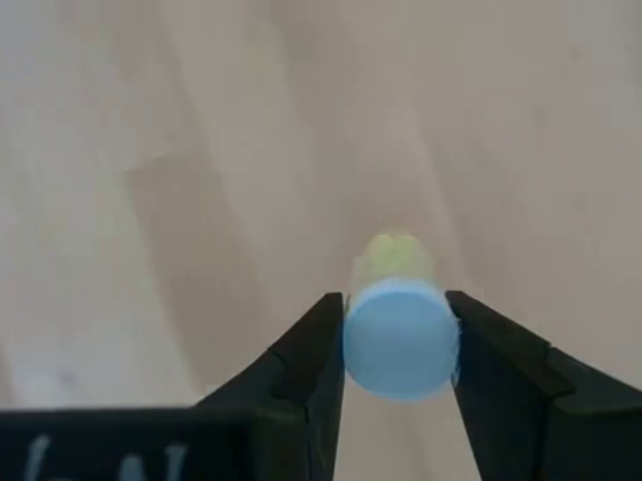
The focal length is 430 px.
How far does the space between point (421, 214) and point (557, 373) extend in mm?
133

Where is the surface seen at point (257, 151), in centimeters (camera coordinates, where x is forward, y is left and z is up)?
(20.4, 2.9, 4.2)

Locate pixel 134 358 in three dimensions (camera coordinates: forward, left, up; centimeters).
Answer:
(22.4, 9.3, -5.9)

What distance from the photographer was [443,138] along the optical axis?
0.187 metres

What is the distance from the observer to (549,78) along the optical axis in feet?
0.581

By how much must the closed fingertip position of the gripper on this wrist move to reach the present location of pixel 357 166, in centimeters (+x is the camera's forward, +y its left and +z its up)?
(8.7, 0.2, 5.0)

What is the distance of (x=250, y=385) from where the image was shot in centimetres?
6.2

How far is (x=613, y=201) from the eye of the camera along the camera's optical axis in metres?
0.176

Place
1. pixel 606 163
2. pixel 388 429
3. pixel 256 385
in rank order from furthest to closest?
pixel 388 429 → pixel 606 163 → pixel 256 385

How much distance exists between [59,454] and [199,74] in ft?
0.648

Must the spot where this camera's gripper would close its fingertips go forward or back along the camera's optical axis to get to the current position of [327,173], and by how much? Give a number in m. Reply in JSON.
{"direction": "forward", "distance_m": 0.090}

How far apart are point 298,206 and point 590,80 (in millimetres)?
139

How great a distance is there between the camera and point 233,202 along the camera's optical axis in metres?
0.208

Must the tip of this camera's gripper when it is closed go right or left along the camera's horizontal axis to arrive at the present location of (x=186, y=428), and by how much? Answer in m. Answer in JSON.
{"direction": "left", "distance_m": 0.030}

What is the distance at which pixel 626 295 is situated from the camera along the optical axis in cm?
17.8

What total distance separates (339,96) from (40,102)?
0.489ft

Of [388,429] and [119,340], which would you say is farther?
[119,340]

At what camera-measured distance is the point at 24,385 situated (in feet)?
0.779

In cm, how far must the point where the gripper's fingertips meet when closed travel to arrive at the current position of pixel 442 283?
9.2

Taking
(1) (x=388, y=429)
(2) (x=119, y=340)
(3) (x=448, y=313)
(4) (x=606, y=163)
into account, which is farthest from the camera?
(2) (x=119, y=340)

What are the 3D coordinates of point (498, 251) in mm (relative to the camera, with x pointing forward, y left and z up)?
(187, -79, -5)

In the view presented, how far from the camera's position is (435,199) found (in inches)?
7.49

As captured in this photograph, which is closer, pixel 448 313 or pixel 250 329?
pixel 448 313

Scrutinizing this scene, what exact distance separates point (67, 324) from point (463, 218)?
203mm

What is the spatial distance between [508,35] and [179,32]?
150 millimetres

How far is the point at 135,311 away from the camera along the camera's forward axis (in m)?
0.222

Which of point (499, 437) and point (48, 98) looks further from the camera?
point (48, 98)
